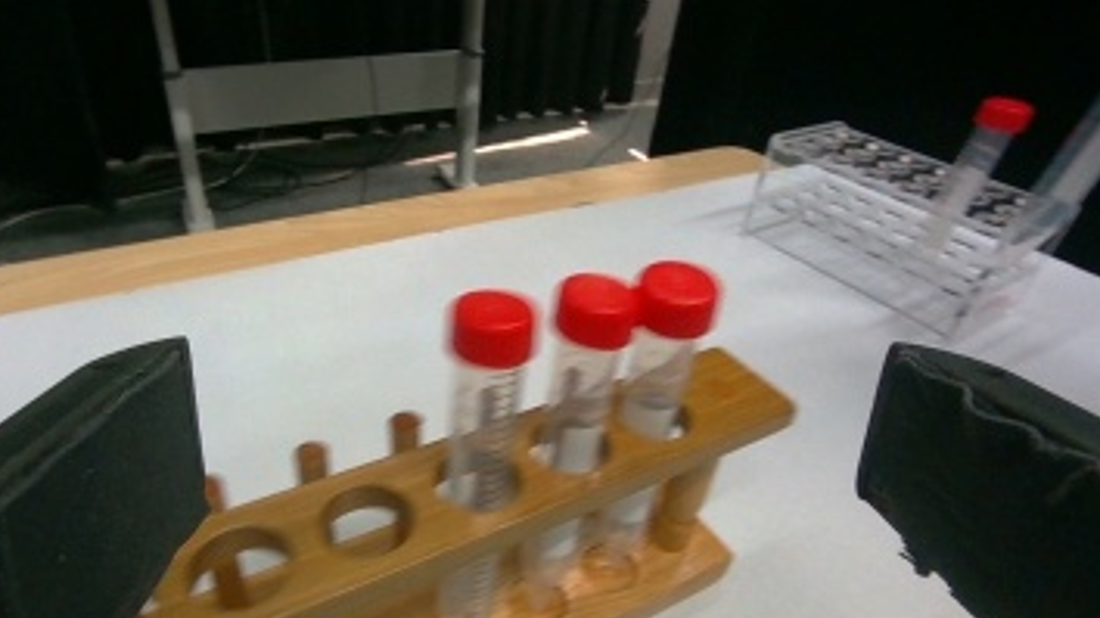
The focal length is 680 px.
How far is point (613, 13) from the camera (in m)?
2.405
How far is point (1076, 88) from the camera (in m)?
0.850
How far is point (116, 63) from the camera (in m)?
1.894
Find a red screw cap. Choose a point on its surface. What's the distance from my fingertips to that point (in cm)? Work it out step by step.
Where the fingertips would meet: at (523, 384), depth ≈ 11.4 cm
Red screw cap: at (678, 290), depth ≈ 16.6 cm
Ahead = object depth − fingertip depth = 16.6 − 11.4 = 5.2 cm
Right of the fingertips ≈ 4.3 cm
Down from the fingertips ≈ -2.0 cm
Straight-line distance = √(ahead² + right² + down²) = √(5.2² + 4.3² + (-2.0)²) = 7.0 cm
